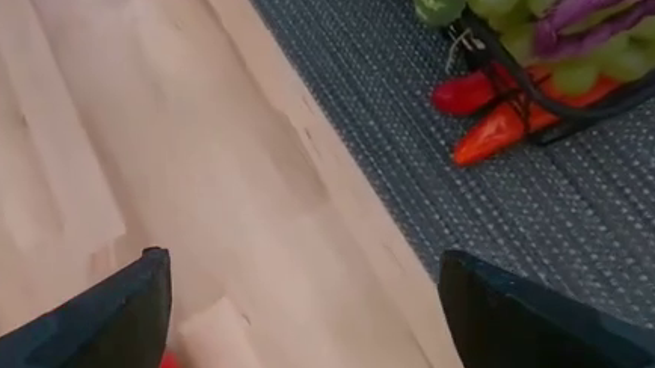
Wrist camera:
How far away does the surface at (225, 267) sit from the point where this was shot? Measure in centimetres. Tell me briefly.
In this image, the depth of the surface at (225, 267) is roughly 33 centimetres.
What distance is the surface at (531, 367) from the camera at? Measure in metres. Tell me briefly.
The surface at (531, 367) lies at roughly 0.08 metres from the camera.
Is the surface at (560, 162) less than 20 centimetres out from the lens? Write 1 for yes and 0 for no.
0
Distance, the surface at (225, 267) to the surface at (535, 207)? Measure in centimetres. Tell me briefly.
The surface at (535, 207) lies at a distance from the surface at (225, 267) of about 20 centimetres.
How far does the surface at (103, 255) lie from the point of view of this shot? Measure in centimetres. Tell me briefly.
The surface at (103, 255) has a depth from the camera of 34 centimetres.
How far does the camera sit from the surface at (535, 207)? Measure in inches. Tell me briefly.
The surface at (535, 207) appears at a camera distance of 12 inches.
